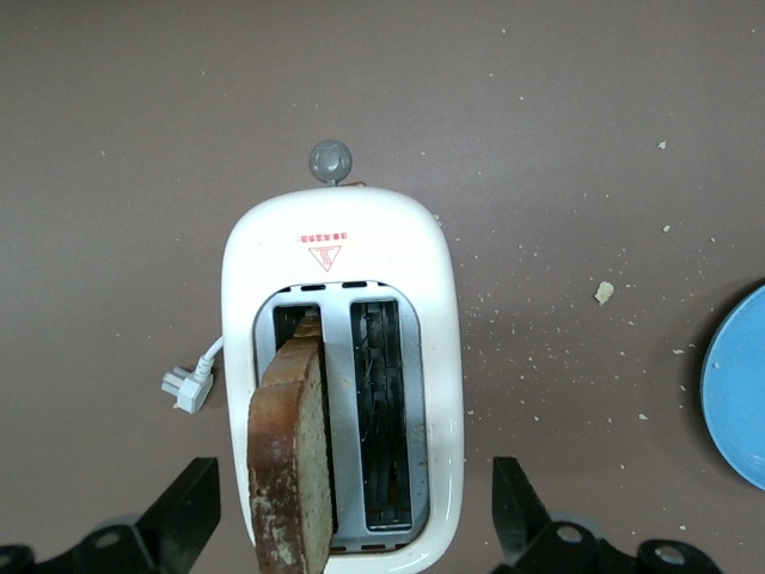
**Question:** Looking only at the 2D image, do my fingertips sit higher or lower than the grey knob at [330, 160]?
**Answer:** lower

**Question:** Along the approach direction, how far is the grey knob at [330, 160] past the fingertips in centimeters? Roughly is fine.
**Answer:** 10cm

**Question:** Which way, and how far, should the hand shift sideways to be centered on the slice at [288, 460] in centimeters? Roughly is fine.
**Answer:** left: 3cm

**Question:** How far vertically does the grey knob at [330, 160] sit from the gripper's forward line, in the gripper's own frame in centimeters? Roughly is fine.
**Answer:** up: 13cm

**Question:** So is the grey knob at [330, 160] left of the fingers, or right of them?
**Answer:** left

